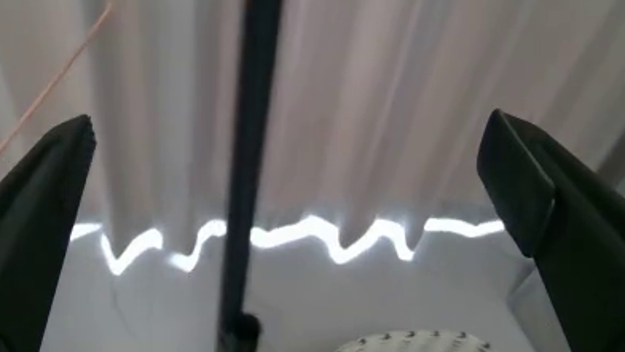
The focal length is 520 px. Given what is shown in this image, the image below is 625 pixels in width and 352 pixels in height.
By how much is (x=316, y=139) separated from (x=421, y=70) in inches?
10.17

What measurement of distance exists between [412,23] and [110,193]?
744mm

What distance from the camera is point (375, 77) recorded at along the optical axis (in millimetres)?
998

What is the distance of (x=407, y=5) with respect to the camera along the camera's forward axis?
2.924 feet

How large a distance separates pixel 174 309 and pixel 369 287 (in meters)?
0.485

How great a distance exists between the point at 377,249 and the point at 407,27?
2.166 ft

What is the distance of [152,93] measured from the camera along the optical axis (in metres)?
0.969

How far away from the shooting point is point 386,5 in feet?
2.908

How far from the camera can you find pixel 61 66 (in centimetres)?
91.2

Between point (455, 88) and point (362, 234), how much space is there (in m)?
0.487

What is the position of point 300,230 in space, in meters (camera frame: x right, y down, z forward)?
(-0.035, 0.138, 1.343)

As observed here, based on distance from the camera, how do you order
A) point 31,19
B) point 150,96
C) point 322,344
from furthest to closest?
point 322,344
point 150,96
point 31,19

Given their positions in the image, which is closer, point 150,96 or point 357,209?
point 150,96

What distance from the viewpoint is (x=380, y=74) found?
39.09 inches

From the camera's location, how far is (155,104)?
989mm

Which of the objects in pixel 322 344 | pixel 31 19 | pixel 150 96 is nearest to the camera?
pixel 31 19

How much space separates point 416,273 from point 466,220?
0.192 meters

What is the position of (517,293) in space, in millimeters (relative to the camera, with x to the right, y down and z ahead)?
(517, 299, 1403)

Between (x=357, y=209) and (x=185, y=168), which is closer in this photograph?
(x=185, y=168)

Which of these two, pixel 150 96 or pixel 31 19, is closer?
pixel 31 19

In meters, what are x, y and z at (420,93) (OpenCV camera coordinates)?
(0.209, -0.166, 1.041)

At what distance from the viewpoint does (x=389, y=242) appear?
55.78 inches

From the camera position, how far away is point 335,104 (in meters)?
1.039
